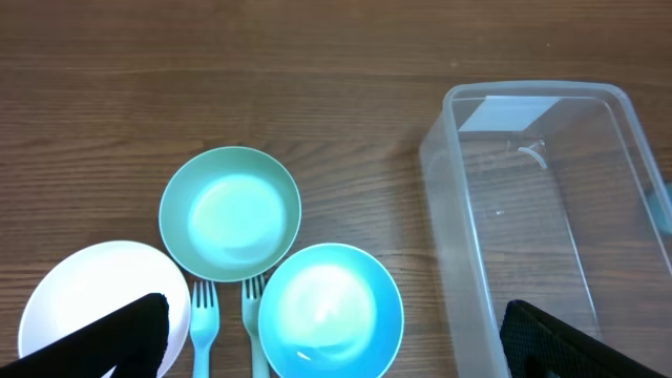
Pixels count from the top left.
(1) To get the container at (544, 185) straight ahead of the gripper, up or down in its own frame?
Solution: down
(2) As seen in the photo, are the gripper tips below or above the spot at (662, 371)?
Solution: above
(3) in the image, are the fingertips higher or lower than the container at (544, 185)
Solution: lower
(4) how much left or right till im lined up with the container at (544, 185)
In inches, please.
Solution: right: 9.5 inches
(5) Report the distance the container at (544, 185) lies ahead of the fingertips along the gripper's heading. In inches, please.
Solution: roughly 11.3 inches
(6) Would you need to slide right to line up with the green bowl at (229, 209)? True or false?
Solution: false
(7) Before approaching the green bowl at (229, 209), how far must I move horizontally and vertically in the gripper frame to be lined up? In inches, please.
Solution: left: 4.2 inches, down: 3.7 inches
